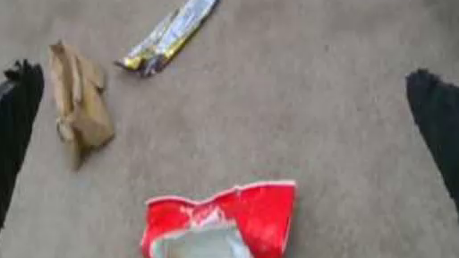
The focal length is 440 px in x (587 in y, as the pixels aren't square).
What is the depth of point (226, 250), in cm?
38.7
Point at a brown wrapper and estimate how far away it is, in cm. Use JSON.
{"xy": [79, 104], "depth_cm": 60.3}
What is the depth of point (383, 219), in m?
0.402
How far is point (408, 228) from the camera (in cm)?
38.9
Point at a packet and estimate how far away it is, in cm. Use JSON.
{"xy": [221, 247], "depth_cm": 38.8}
